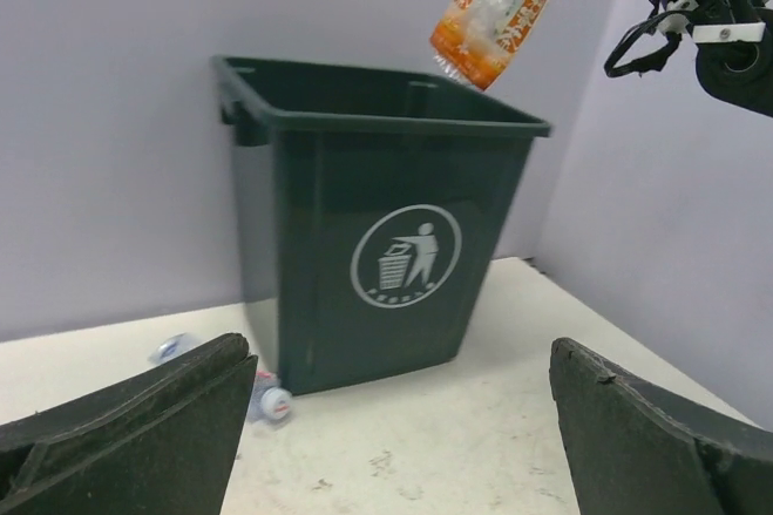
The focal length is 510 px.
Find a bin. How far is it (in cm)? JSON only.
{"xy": [379, 153], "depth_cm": 46.1}
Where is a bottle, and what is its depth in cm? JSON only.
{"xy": [271, 398], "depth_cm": 55.2}
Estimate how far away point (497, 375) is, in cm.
71.1
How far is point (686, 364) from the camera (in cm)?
83.7
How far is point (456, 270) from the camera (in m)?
0.60
